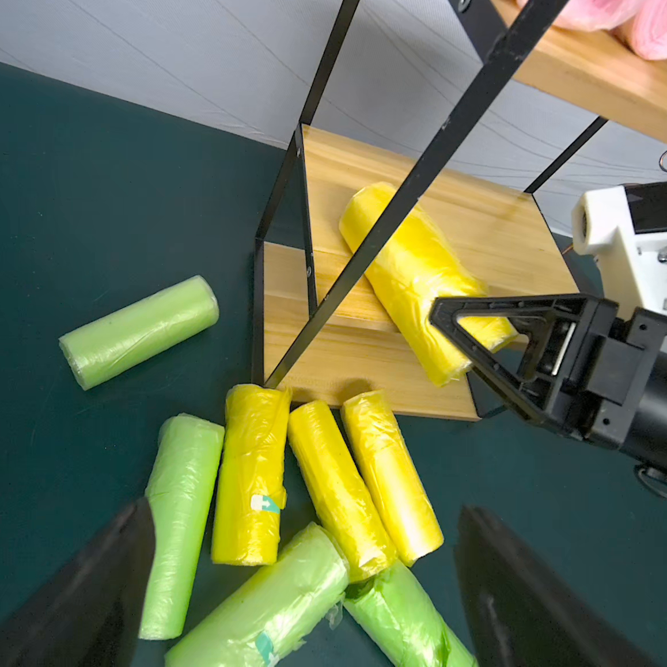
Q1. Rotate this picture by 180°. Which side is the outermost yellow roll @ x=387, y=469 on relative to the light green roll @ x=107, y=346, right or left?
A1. left

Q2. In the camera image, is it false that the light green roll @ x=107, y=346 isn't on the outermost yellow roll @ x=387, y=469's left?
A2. yes

